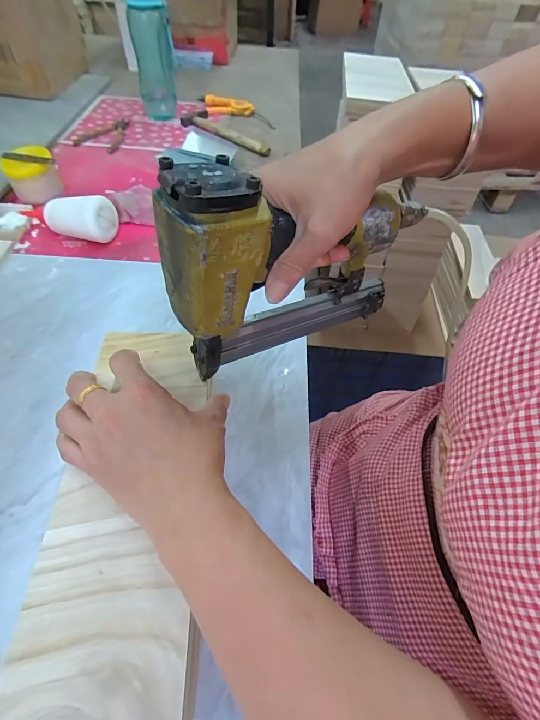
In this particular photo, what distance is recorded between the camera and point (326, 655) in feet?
0.524

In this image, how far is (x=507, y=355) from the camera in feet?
0.551

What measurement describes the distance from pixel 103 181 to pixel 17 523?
1.979ft

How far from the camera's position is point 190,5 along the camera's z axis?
1.021m

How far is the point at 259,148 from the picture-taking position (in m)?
0.761

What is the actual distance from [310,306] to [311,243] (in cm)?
10.0

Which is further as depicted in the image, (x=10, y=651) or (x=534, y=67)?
(x=534, y=67)

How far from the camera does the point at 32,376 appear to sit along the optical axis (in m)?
0.388

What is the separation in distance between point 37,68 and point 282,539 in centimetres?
112.8

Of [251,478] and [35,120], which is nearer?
[251,478]

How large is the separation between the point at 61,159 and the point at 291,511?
0.803 m

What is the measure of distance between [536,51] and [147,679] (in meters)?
0.460

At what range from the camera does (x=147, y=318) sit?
1.477 ft

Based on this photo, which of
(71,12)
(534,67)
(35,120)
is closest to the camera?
(534,67)

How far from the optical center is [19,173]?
1.928ft

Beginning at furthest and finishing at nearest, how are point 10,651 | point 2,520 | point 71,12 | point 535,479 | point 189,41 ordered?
point 189,41, point 71,12, point 2,520, point 10,651, point 535,479

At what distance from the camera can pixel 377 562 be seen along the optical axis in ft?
1.064

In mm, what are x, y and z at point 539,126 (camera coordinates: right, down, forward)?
(186, -161, 250)

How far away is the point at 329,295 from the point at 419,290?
466mm

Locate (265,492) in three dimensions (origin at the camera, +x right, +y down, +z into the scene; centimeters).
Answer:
(-0.4, 12.0, 32.8)

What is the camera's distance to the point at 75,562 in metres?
0.232

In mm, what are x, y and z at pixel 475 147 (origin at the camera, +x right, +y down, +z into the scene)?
(142, -147, 250)

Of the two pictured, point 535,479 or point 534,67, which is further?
point 534,67
